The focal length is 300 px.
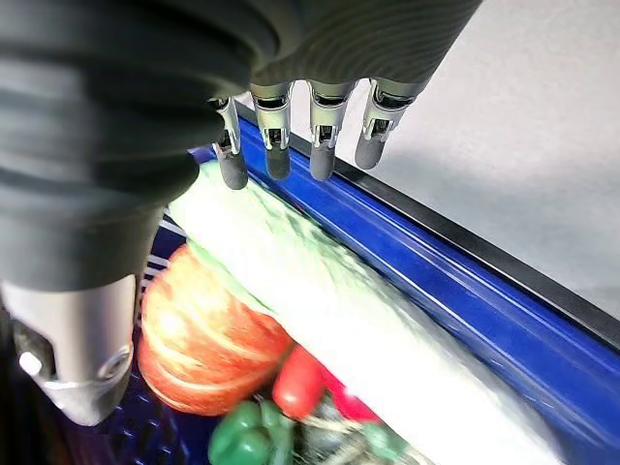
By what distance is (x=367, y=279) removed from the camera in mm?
195

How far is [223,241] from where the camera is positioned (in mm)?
202

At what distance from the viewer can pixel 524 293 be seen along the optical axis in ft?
0.547

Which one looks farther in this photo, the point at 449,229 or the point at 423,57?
the point at 449,229

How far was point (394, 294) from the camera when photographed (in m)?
0.194

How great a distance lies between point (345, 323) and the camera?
0.188 m

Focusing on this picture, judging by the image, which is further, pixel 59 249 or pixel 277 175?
pixel 277 175

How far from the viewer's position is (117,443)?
0.258 metres

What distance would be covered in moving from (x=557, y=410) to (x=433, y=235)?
110mm

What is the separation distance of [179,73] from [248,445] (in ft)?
0.998

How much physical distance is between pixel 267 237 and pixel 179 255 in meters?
0.113

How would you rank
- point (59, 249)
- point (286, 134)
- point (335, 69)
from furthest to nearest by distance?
point (286, 134)
point (335, 69)
point (59, 249)

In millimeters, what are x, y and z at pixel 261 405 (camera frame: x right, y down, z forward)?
(-32, 152, 294)

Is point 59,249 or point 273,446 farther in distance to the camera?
point 273,446

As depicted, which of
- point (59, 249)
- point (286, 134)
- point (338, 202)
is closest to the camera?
point (59, 249)

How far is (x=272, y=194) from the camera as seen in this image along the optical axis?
0.213m

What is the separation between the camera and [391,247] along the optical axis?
0.637 feet

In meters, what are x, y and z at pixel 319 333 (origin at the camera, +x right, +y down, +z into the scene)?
(0.015, 0.055, 0.193)

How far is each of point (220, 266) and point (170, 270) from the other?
59 millimetres

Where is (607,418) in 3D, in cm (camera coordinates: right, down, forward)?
(15.4, 8.4, 14.7)

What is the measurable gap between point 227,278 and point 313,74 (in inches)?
7.24

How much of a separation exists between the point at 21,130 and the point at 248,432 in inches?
11.82

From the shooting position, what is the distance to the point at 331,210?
0.681ft
